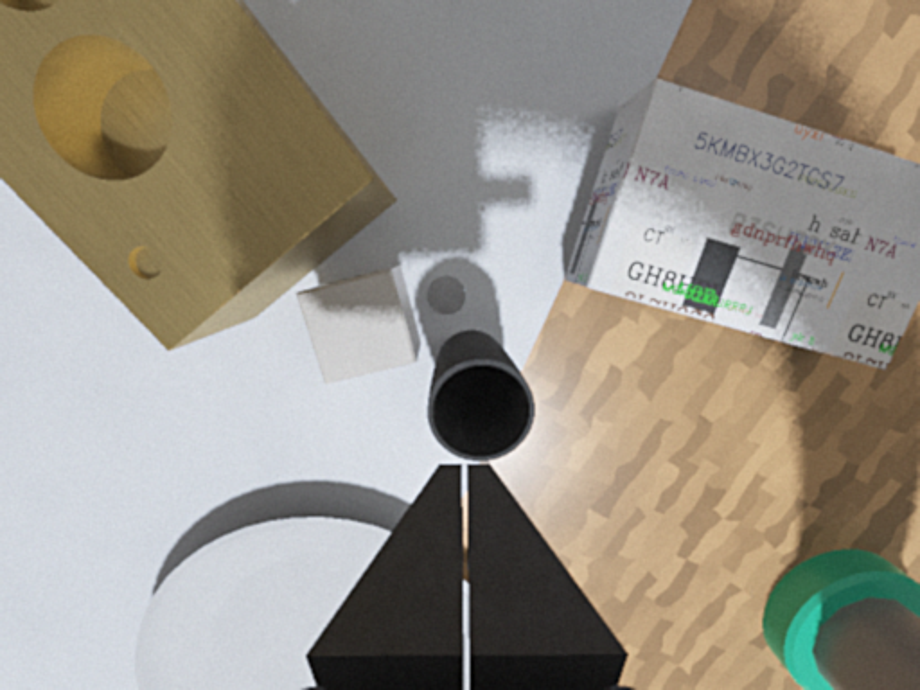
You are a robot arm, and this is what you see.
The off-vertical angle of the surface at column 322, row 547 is 67 deg.
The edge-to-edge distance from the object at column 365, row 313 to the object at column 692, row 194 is 3 inches.
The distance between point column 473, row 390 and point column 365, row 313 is 3 inches.
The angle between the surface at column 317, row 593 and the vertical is 90 deg.
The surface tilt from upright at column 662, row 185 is 90 deg.
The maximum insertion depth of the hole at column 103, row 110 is 1 inch.
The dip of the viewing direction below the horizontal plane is 77 deg.
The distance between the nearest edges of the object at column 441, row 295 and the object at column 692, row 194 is 2 inches.
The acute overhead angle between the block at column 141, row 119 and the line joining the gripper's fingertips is 53 deg.
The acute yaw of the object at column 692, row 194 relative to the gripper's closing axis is 16 deg.
